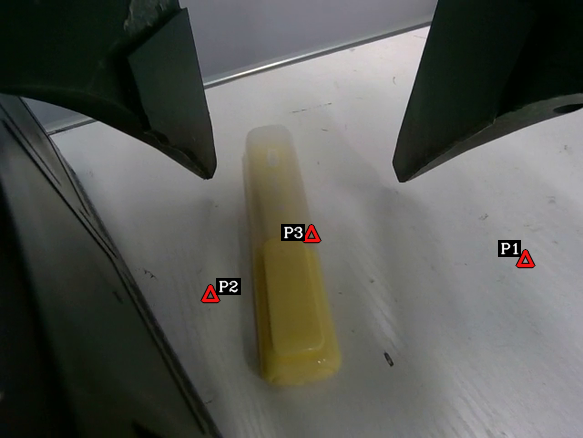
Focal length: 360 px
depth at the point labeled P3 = 140 millimetres
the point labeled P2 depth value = 130 millimetres
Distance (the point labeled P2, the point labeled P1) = 117 millimetres
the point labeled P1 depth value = 132 millimetres
